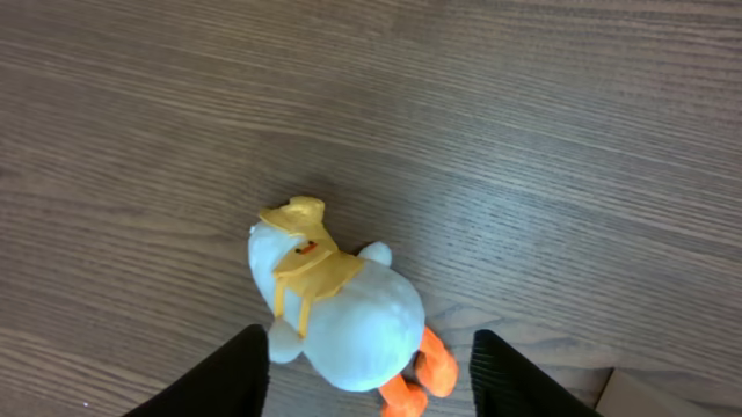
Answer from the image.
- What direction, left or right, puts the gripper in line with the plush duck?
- Left
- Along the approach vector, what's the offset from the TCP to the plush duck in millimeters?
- 89 millimetres
